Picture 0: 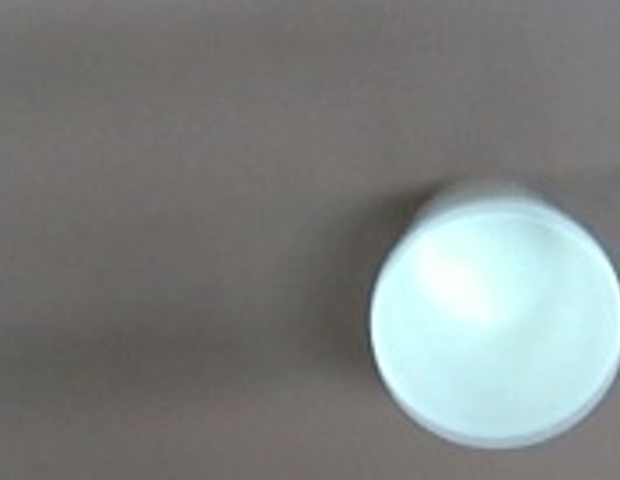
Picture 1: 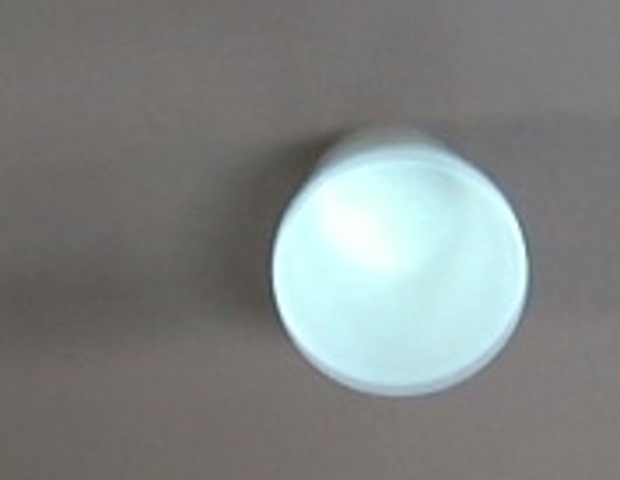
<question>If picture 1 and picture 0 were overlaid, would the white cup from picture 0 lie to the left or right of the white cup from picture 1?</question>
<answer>right</answer>
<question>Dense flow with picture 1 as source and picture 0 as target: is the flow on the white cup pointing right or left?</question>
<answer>right</answer>
